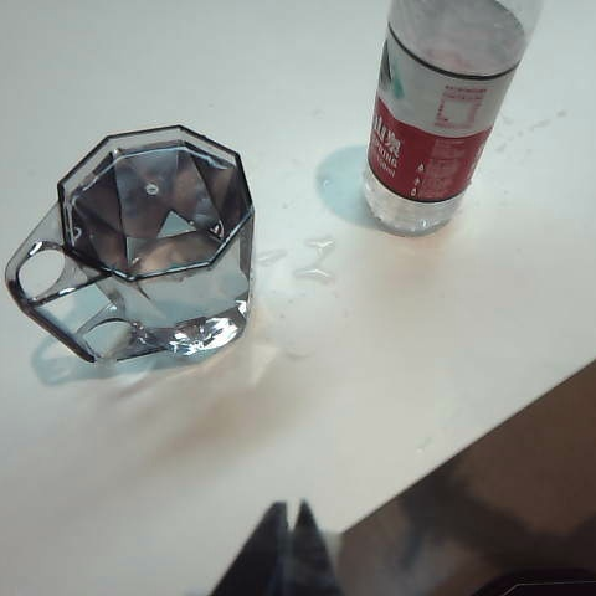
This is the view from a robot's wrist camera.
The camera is 0.30 meters above the tabletop.
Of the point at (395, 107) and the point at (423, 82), the point at (423, 82) is higher.
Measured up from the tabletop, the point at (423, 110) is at 0.10 meters.
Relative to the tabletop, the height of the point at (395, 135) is 0.08 meters.
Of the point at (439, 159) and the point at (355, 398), the point at (439, 159) is higher.
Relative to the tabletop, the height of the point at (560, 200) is 0.00 meters.
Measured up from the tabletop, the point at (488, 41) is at 0.14 meters.
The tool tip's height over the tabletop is 0.20 meters.
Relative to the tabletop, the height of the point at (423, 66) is 0.12 meters.
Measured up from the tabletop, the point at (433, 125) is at 0.09 meters.
